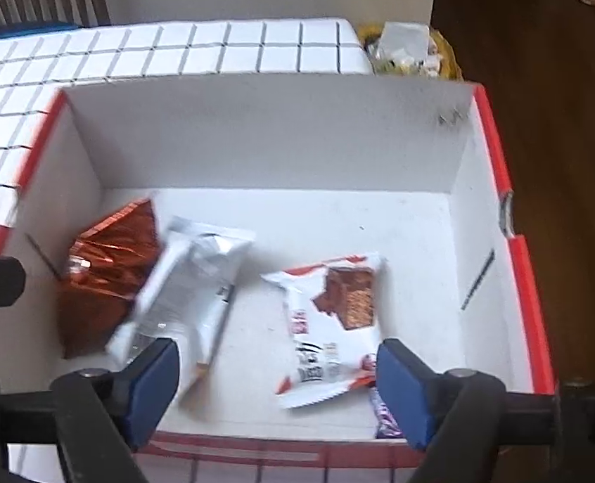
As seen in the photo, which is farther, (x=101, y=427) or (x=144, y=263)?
(x=144, y=263)

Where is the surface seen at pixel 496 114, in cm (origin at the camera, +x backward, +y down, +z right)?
(-150.6, -38.7, 61.6)

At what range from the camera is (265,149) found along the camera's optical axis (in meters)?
0.358

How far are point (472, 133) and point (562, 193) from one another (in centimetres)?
119.3

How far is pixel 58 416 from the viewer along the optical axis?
2.99 inches

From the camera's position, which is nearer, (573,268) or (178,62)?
(178,62)

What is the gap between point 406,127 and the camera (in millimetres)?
335

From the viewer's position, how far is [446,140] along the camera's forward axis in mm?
339

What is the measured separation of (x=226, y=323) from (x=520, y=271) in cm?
18.4

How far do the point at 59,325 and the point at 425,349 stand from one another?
0.234 meters

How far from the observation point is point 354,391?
303mm

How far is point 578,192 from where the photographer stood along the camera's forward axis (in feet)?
4.357

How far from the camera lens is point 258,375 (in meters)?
0.311

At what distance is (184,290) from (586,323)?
3.635 ft

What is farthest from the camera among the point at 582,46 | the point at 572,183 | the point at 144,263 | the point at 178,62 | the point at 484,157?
the point at 582,46

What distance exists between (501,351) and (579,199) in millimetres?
1281

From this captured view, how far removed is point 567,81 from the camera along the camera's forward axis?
1606 millimetres

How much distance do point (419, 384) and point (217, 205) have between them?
30.3 centimetres

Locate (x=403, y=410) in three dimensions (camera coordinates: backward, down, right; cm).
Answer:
(-10.7, 3.6, 2.3)

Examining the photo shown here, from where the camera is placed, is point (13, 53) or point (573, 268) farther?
point (573, 268)

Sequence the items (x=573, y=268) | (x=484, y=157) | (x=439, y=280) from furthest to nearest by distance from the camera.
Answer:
(x=573, y=268), (x=439, y=280), (x=484, y=157)

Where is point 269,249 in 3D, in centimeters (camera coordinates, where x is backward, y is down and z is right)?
(-36.2, 0.6, -1.9)

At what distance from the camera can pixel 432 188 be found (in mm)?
379
